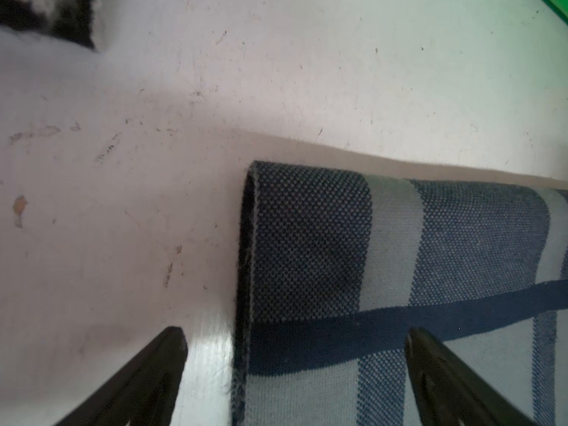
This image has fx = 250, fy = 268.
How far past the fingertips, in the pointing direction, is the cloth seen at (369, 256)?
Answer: Around 3.4cm forward.
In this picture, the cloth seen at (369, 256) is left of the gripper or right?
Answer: From what I can see, right.
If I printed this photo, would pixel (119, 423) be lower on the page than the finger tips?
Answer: Yes.
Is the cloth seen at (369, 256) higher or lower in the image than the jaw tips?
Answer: The cloth seen at (369, 256) is higher in the image.
